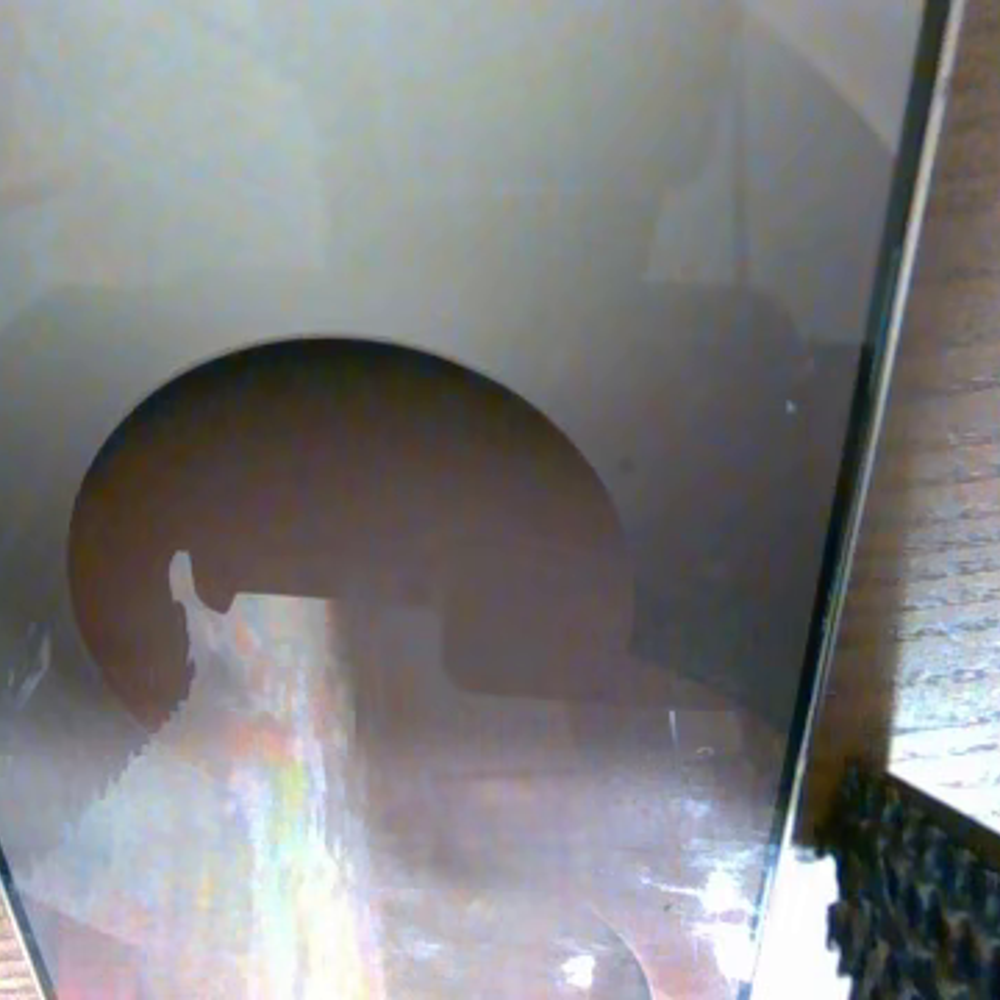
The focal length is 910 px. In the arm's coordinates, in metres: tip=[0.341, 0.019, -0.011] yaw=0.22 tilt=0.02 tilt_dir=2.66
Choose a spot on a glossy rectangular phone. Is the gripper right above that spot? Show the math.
Glossy rectangular phone: at (343, 309)
Spot straight below the gripper: (411, 819)
Gap right in the image ≈ -0.006 m
Gap up in the image ≈ 0.055 m
Image right, in the arm's axes = (cos(yaw), sin(yaw)) = (cos(0.22), sin(0.22)) = (0.976, 0.218)
Image up, in the arm's axes = (-sin(yaw), cos(yaw)) = (-0.218, 0.976)
Move = gap right * image right + gap up * image up = -0.006 * (0.976, 0.218) + 0.055 * (-0.218, 0.976) = (-0.018, 0.052) m
Goal = tip + move = (0.341, 0.019) + (-0.018, 0.052) = (0.323, 0.071) m
Length of the move = sqrt((-0.018)^2 + 0.052^2) = 0.055 m
Lined up (within 0.02 m)? 0.055 >= 0.02, so no
